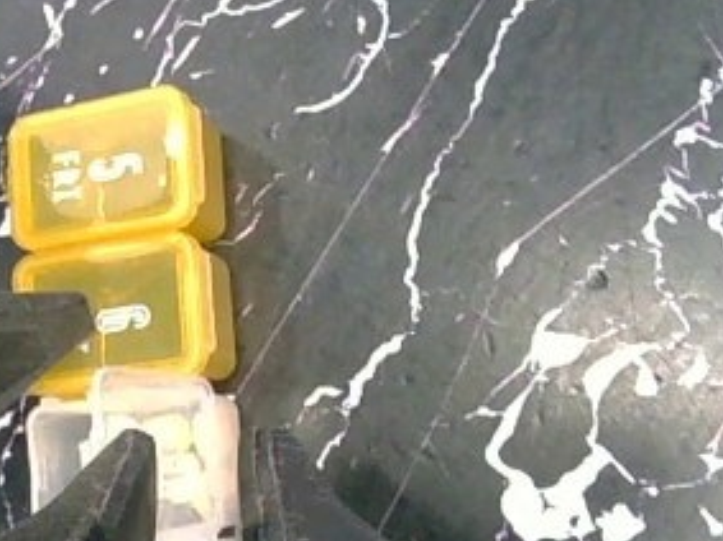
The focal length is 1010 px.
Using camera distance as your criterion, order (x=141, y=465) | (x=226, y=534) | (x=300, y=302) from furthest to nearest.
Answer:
(x=300, y=302) → (x=226, y=534) → (x=141, y=465)

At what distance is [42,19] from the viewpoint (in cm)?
23.4

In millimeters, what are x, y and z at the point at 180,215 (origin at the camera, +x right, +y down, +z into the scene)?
(-35, -10, 190)

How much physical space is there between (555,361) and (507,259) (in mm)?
22

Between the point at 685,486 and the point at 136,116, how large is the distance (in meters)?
0.122

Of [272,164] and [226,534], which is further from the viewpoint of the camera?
[272,164]

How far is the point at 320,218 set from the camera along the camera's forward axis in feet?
0.682

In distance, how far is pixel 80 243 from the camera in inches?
7.68

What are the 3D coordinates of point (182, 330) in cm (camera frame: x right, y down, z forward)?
(-3.3, 1.1, 18.5)

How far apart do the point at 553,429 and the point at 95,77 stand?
4.99 inches

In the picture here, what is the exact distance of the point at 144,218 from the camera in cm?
19.1

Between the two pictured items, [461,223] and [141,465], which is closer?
[141,465]

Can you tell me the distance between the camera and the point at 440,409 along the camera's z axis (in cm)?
19.5

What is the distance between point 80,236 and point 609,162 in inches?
4.02

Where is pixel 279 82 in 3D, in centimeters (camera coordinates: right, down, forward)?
(-1.8, -4.0, 21.5)

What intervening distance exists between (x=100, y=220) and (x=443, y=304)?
6.9 cm

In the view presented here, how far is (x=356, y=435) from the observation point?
0.198m

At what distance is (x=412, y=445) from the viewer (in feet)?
0.640

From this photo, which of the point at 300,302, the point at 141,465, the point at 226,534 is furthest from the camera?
the point at 300,302

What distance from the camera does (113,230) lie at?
19.2 cm

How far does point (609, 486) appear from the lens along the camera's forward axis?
0.185m

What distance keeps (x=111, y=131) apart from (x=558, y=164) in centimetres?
8.6

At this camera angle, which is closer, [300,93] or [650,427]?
[650,427]
